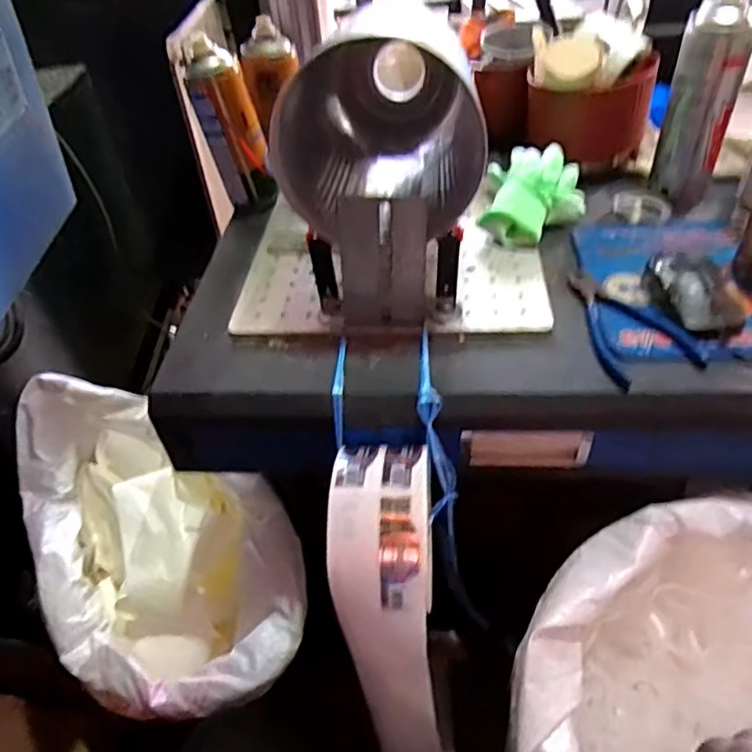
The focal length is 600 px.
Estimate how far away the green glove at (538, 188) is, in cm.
64.7
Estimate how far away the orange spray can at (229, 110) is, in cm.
67.4
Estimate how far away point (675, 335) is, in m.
0.520
